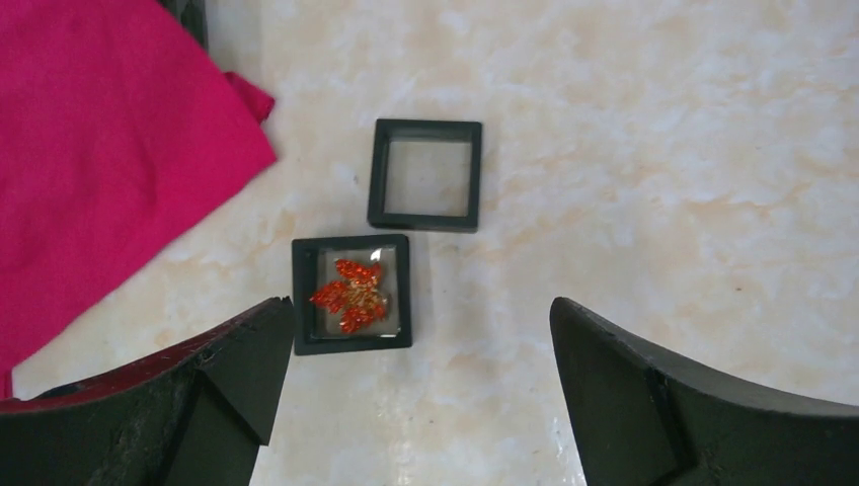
Input: How wide is the small black square frame box seen at 377,248 where the fingers would close on it? (in cm)
Output: It's about 7.1 centimetres across.
Input: Find the depth of the cloth seen at 135,146. (in cm)
Output: 29.0 centimetres, roughly.
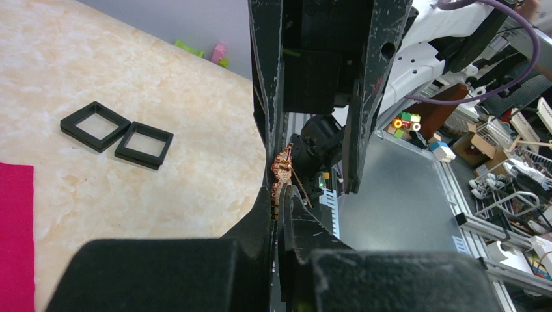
Input: How wide is the black square frame box seen at 98,144 where the fingers would close on it? (in cm)
Output: It's about 7.5 centimetres across.
Input: Find the depth of the black square frame box seen at 98,144. (in cm)
Output: 42.4 centimetres, roughly.
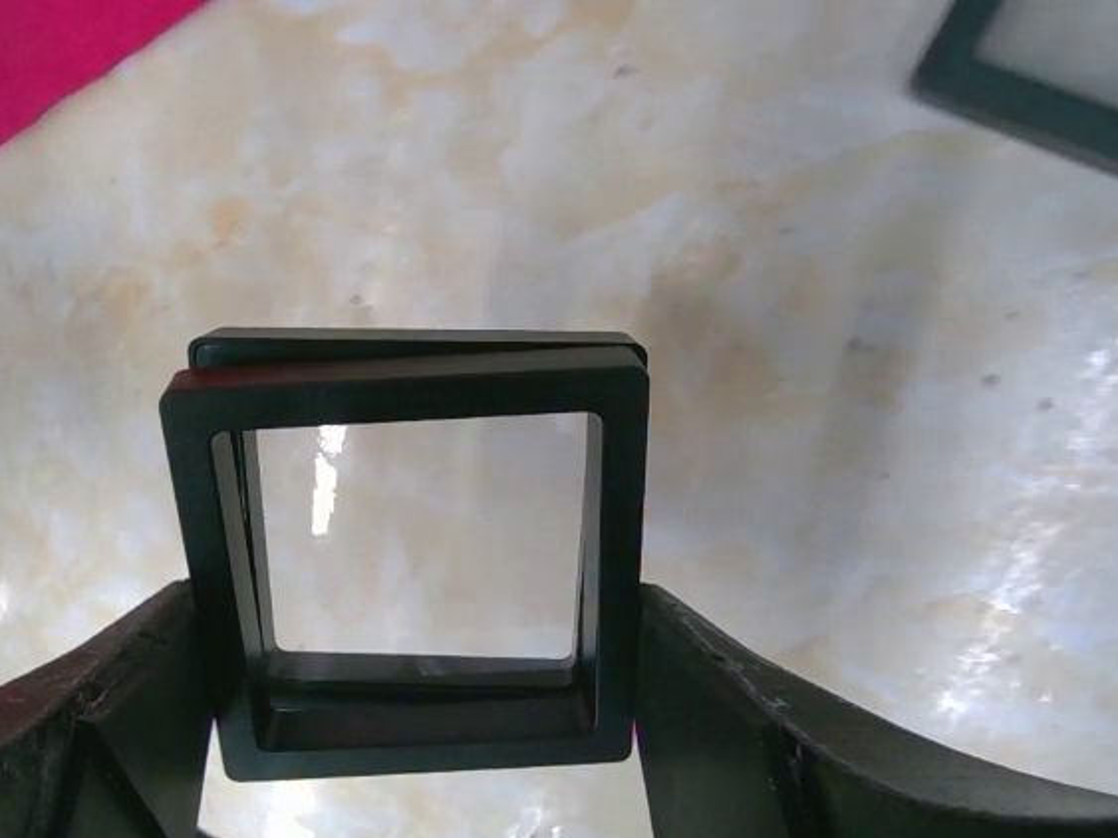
Input: Find the depth of the black square frame box seen at 324,713. (in cm)
Output: 14.6 centimetres, roughly.
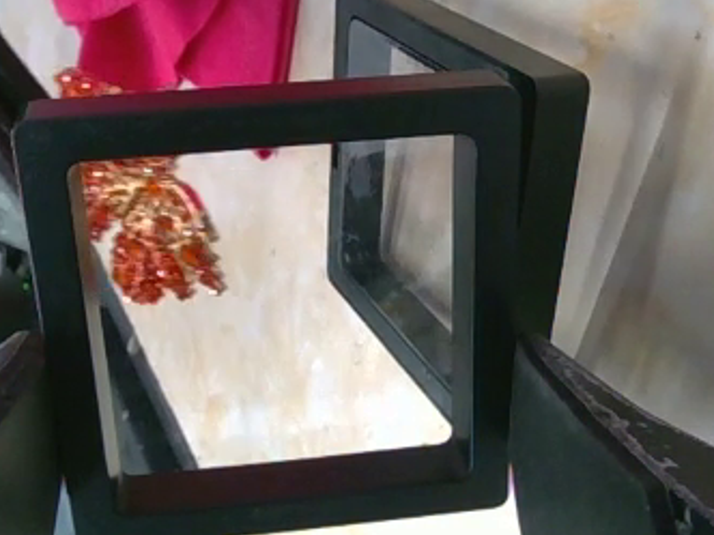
Input: Find the depth of the black square frame box seen at 181,508. (in cm)
Output: 14.3 centimetres, roughly.
